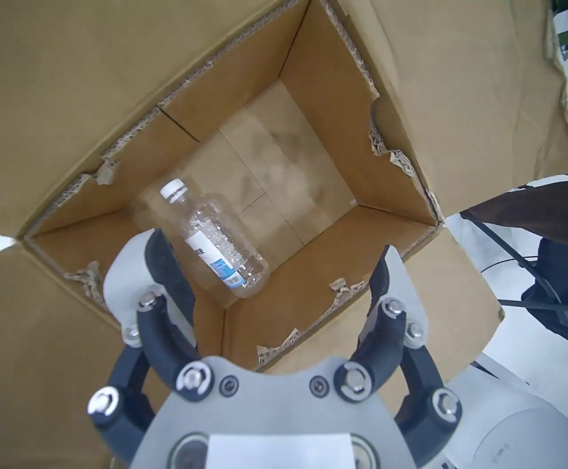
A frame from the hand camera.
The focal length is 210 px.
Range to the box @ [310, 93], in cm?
24.9
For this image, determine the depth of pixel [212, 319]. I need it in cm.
30.4
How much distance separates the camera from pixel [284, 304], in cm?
27.0
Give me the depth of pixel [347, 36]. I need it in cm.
15.4
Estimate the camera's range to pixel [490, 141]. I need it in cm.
16.7
